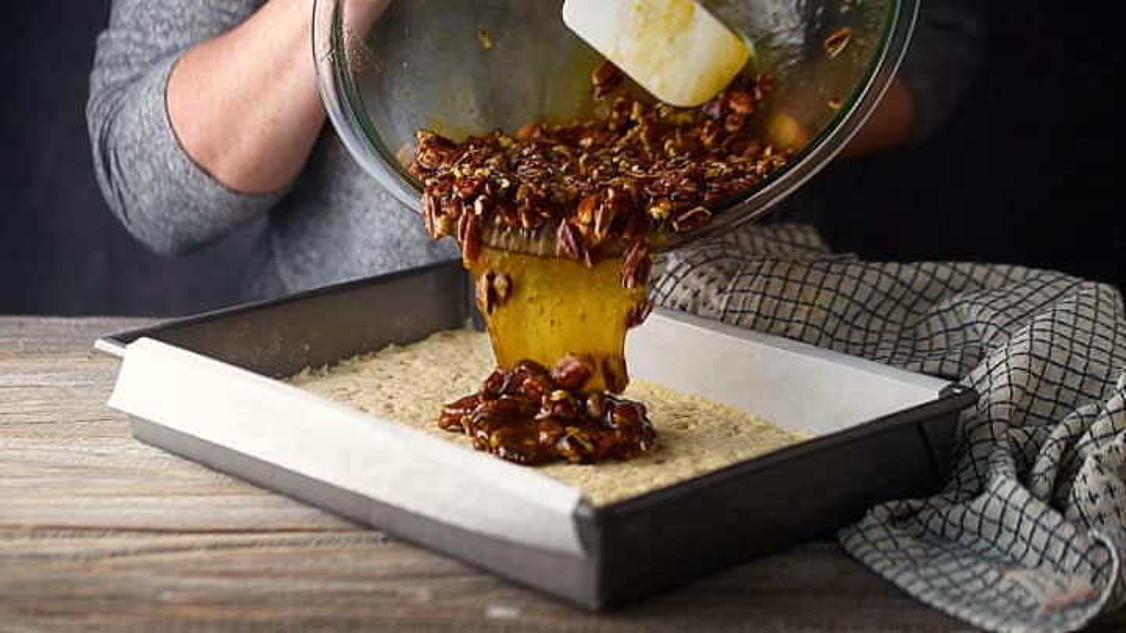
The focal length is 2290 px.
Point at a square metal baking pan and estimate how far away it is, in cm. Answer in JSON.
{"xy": [509, 500], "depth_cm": 71.6}
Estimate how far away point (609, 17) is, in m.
0.871
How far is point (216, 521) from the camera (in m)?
0.771
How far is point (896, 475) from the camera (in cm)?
78.9
